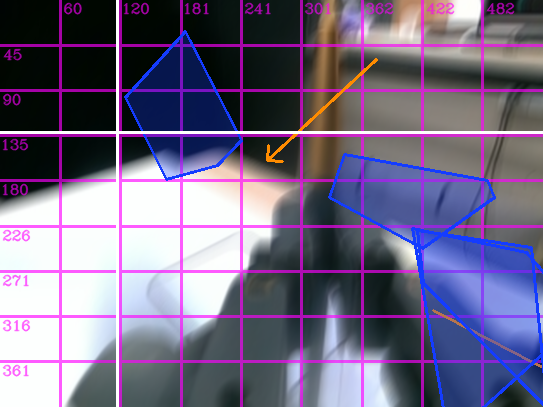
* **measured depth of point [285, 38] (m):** 1.2
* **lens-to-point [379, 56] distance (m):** 1.0
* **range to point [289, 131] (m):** 1.4
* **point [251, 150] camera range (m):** 1.6
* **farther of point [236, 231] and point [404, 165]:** point [404, 165]
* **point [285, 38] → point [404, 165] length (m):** 0.7
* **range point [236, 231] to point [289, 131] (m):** 1.0
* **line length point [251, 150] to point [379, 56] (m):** 0.7
